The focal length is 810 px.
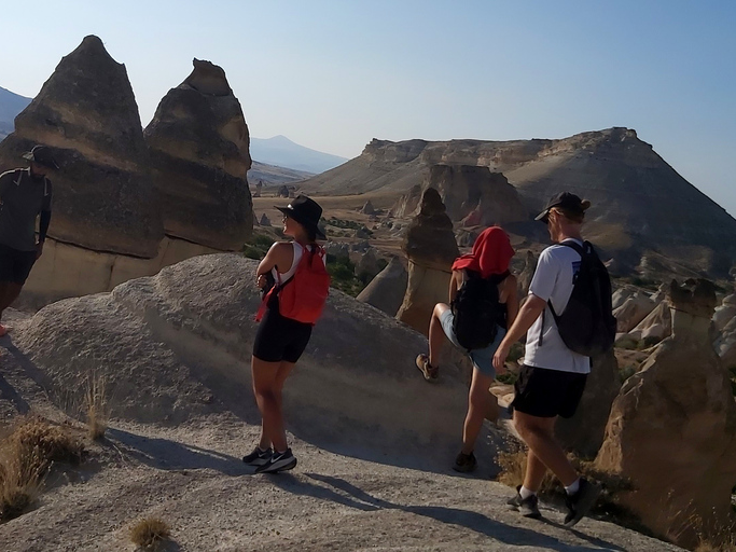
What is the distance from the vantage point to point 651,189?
59166mm

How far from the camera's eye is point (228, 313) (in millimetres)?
6033

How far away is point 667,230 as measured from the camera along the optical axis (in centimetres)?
5360

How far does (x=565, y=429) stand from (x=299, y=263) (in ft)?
16.8

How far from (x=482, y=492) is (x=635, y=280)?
124 ft

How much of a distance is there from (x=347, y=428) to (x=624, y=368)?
40.4 ft

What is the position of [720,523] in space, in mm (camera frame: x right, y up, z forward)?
(3109, -2182, 7155)

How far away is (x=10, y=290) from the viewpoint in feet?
18.6

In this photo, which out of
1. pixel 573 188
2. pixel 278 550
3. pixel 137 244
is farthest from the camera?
pixel 573 188

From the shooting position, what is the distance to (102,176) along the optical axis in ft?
32.0

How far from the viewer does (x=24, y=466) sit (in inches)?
161

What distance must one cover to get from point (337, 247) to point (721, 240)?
116 ft

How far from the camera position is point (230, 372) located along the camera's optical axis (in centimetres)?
579

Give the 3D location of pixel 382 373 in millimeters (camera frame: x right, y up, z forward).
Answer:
(101, -702, 5828)

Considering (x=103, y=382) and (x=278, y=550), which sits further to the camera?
(x=103, y=382)

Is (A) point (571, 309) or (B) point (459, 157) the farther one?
(B) point (459, 157)

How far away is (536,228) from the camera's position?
149 feet

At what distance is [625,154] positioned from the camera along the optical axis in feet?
208

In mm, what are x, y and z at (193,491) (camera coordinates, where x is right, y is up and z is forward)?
(-845, -1041, 3920)

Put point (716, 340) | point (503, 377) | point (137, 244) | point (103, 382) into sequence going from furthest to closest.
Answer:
point (716, 340), point (503, 377), point (137, 244), point (103, 382)

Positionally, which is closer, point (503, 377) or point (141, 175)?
point (141, 175)

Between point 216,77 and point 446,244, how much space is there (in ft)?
13.8

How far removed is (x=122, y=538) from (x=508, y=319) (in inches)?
86.2
